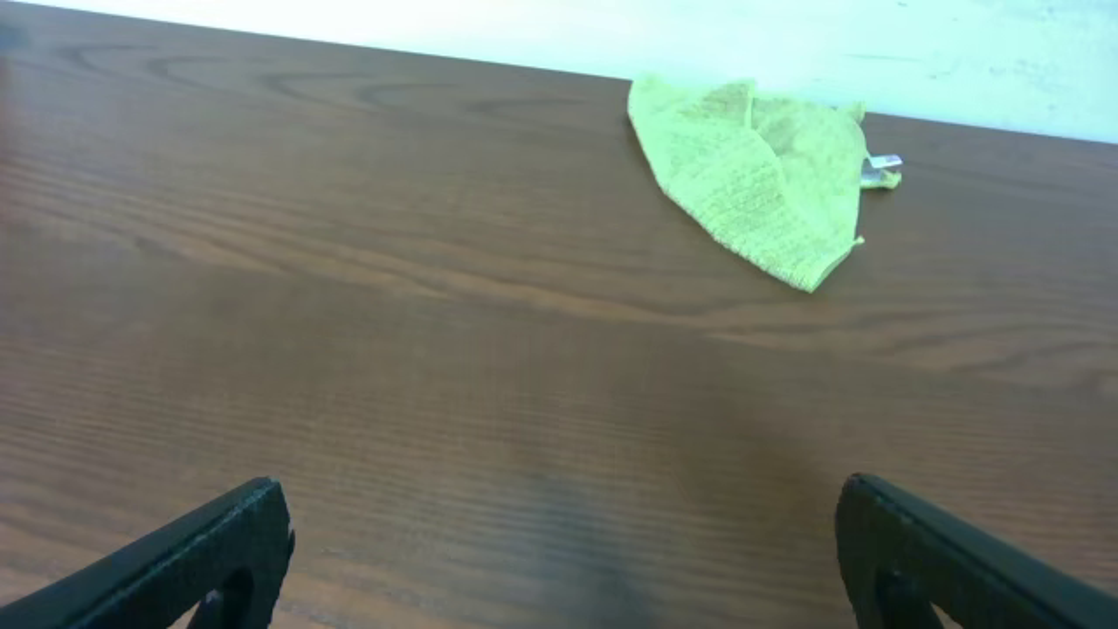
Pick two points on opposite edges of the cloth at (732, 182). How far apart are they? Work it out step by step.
Real size ~ 14.9 cm
Edge pixels: (654, 176), (858, 192)
Apparent size = sqrt((858 - 654)**2 + (192 - 176)**2) = 205 px
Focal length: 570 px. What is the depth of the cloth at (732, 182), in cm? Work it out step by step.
Depth = focal length * real size / apparent size = 570 * 14.9 / 205 = 41.4 cm
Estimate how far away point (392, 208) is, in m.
0.385
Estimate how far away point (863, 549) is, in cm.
8.4
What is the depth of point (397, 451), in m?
0.256
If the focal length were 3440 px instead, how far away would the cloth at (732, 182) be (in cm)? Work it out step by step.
Depth = focal length * real size / apparent size = 3440 * 14.9 / 205 = 250.0 cm
